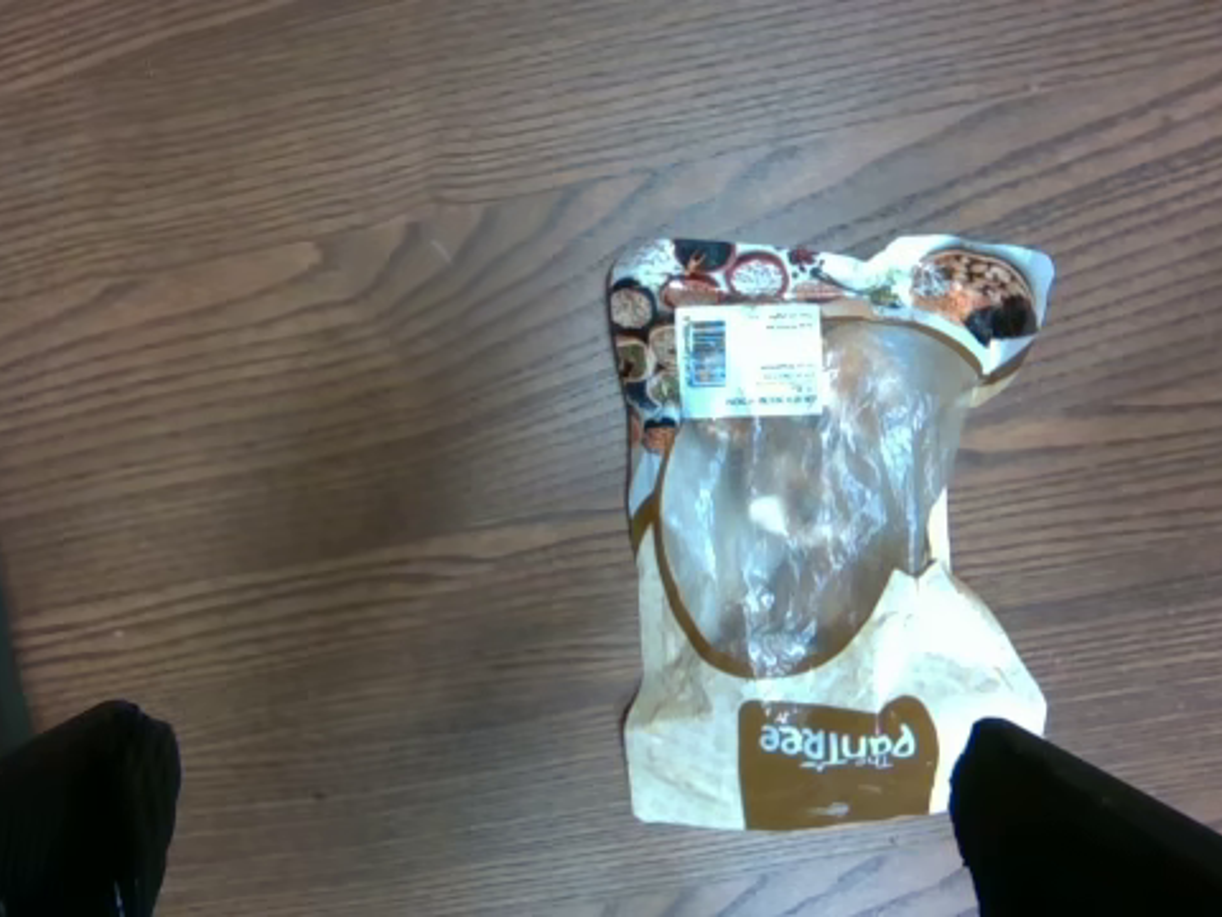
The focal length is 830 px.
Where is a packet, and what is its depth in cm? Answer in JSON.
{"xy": [810, 360], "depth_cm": 27.9}
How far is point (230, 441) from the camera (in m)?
0.324
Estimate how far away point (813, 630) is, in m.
0.289
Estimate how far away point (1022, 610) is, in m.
0.323
